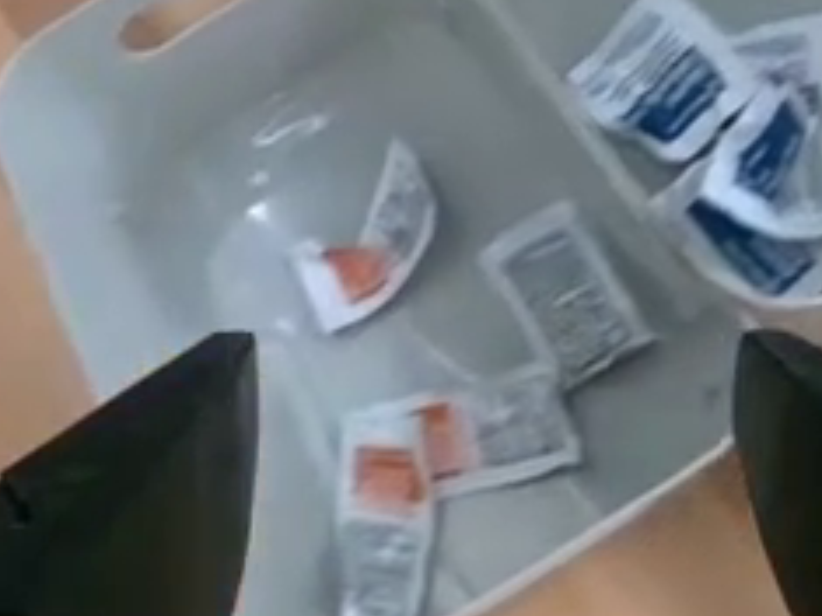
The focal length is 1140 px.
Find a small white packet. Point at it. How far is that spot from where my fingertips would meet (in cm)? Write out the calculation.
Where the fingertips would meet: pixel (516, 368), depth ≈ 10.9 cm
Small white packet: pixel (543, 260), depth ≈ 33.5 cm
Ahead = object depth − fingertip depth = 33.5 − 10.9 = 22.6 cm
Right of the fingertips ≈ 3.0 cm
Down from the fingertips ≈ 0.7 cm
Distance = √(ahead² + right² + down²) = √(22.6² + 3.0² + 0.7²) = 22.8 cm
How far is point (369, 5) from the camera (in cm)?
36.1
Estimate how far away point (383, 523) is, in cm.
31.7
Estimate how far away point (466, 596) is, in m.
0.306
